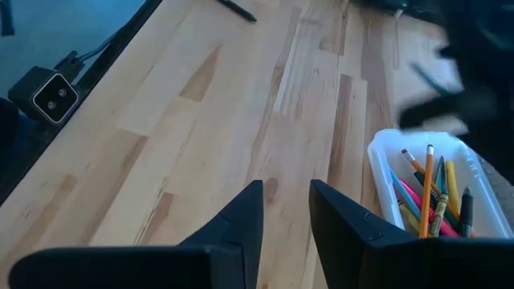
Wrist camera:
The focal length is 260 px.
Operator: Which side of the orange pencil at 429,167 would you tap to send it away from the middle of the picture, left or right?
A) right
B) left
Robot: B)
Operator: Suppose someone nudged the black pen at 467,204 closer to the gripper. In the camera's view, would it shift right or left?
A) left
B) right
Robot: A)
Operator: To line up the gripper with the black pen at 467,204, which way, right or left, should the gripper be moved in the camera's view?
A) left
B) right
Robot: B)
